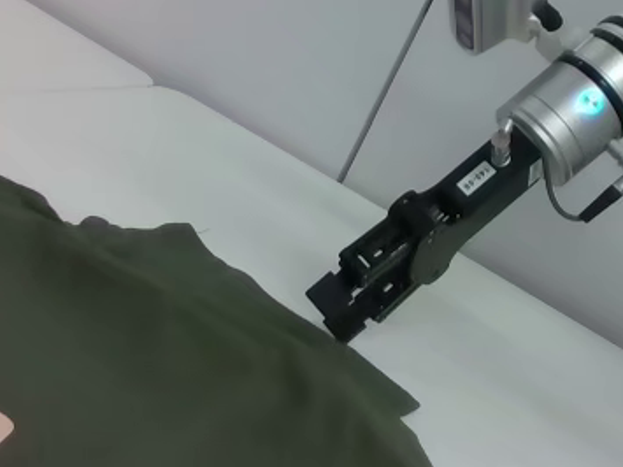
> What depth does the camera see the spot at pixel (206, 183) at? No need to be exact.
around 76 cm
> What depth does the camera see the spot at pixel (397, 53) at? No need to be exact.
around 88 cm
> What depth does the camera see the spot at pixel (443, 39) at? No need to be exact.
around 87 cm
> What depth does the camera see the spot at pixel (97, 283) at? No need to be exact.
around 53 cm
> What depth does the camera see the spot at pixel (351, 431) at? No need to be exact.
around 50 cm
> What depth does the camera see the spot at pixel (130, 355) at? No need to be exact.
around 49 cm
